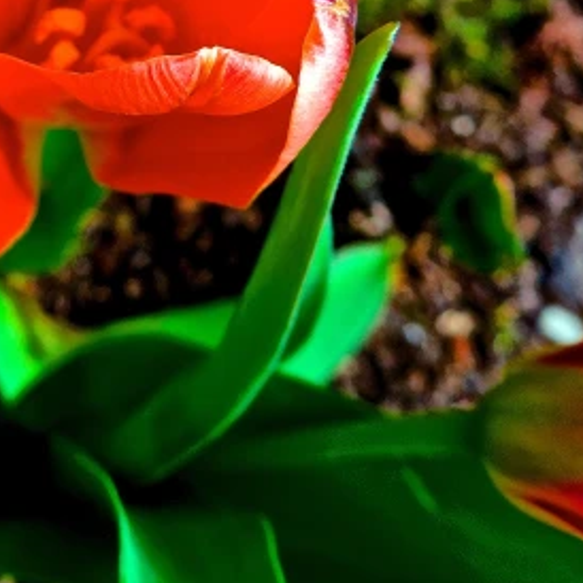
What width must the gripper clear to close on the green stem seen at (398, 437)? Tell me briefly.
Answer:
The physical width of the green stem seen at (398, 437) comes out to 5 mm.
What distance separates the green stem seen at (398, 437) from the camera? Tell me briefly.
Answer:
The estimated depth of the green stem seen at (398, 437) from the camera is 210 mm.
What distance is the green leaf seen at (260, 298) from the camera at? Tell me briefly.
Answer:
The green leaf seen at (260, 298) appears at a camera distance of 203 mm.
